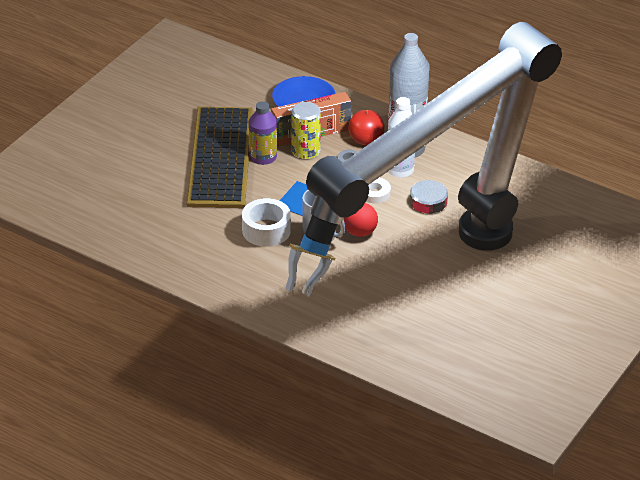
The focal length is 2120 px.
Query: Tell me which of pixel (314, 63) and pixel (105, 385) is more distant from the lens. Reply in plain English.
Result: Between pixel (314, 63) and pixel (105, 385), the more distant from the lens is pixel (314, 63).
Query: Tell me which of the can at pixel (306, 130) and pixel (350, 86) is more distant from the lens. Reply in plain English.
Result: Between the can at pixel (306, 130) and pixel (350, 86), the more distant from the lens is pixel (350, 86).
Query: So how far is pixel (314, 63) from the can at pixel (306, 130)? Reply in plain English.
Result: The straight-line distance between pixel (314, 63) and the can at pixel (306, 130) is 1.41 metres.
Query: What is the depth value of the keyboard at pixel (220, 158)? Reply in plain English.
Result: The distance between the camera and the keyboard at pixel (220, 158) comes out to 4.85 metres.
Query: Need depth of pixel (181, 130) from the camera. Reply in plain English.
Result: The distance between the camera and pixel (181, 130) comes out to 4.95 metres.
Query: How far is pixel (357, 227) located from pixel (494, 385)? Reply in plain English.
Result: A straight line from pixel (357, 227) to pixel (494, 385) would be 0.52 metres long.
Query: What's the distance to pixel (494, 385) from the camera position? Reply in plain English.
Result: Along the camera's viewing axis, pixel (494, 385) is 4.32 metres out.
